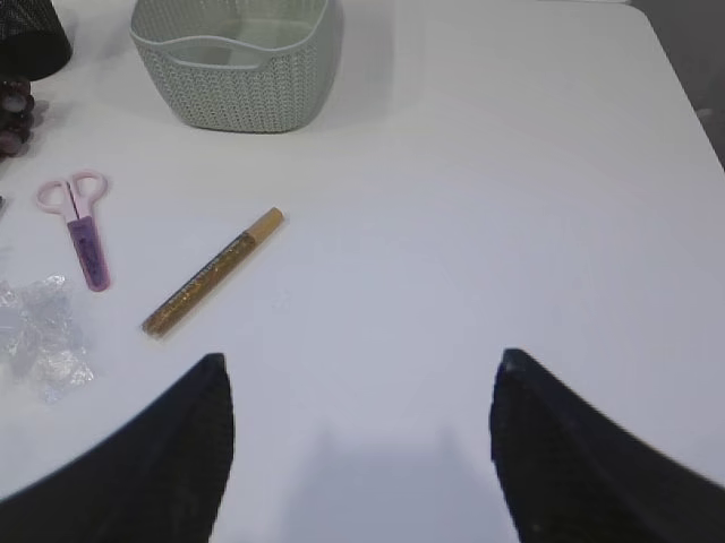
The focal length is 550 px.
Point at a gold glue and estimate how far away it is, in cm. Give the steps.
Location: (213, 272)
Edge pixels: (148, 333), (280, 211)
Size in the image = sqrt((280 - 148)^2 + (333 - 211)^2) = 180 px
Real size ≈ 12.9 cm
Distance from the camera = focal length * real size / size in the image = 550 * 12.9 / 180 = 39.4 cm
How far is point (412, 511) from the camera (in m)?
0.307
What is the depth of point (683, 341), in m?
0.372
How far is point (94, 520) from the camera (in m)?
0.064
